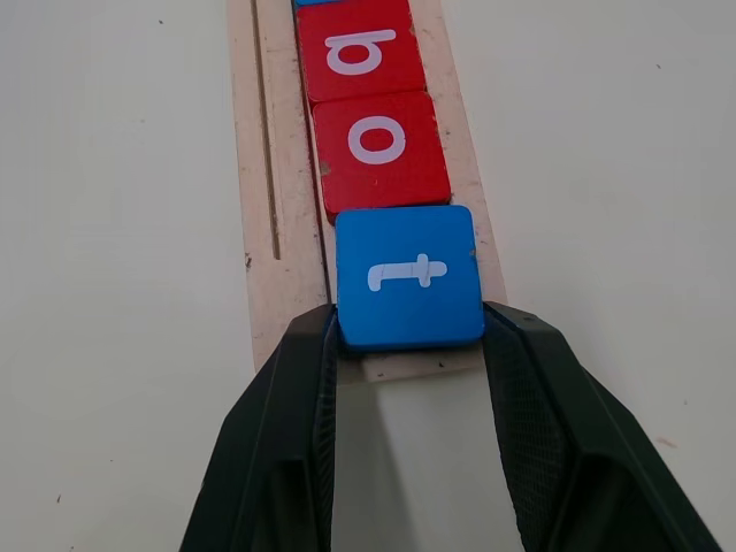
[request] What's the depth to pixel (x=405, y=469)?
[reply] 102 mm
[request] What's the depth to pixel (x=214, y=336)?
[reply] 114 mm
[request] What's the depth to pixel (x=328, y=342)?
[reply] 82 mm
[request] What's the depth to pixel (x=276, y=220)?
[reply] 114 mm
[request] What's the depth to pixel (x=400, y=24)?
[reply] 120 mm
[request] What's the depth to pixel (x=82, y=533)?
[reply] 104 mm
